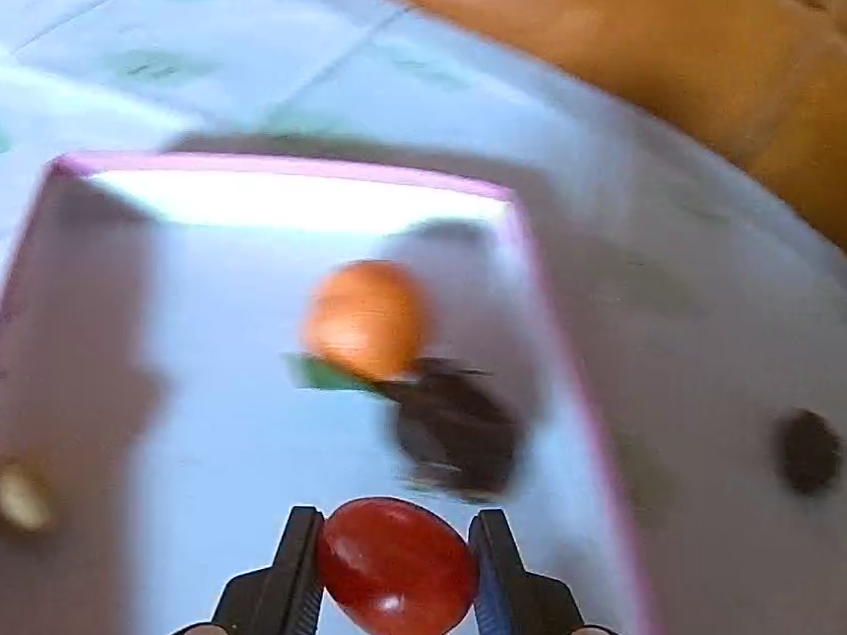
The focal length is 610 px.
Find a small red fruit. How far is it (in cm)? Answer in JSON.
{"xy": [397, 573], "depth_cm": 9.8}
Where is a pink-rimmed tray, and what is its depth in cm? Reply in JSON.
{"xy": [292, 164], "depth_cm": 22.6}
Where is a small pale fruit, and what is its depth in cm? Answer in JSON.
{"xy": [21, 499], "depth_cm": 13.3}
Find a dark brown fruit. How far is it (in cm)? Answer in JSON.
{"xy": [456, 438], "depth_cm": 16.9}
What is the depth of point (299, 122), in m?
0.283
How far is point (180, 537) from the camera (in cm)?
16.2
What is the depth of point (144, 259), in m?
0.212
